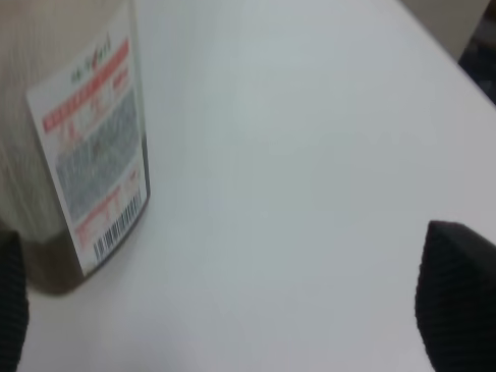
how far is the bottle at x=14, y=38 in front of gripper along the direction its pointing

About 0.039m, forward only.

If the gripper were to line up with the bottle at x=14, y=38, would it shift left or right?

Going by the photo, left.

